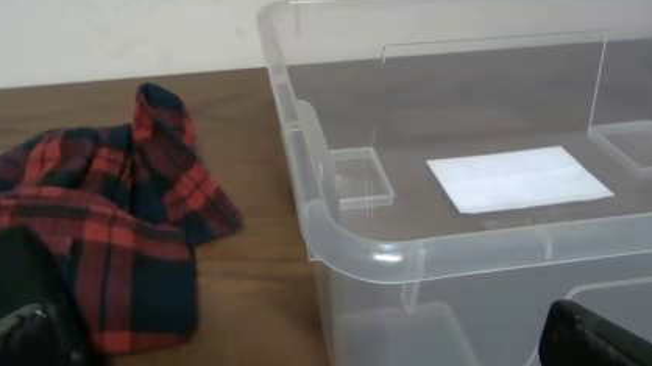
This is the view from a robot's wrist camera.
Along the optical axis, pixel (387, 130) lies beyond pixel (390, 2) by 60 mm.
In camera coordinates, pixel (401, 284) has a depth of 174 mm.
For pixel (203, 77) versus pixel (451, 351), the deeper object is pixel (203, 77).
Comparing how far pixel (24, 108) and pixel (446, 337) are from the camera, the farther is pixel (24, 108).
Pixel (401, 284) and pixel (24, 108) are 510 mm apart.
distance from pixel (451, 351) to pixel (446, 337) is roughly 13 mm
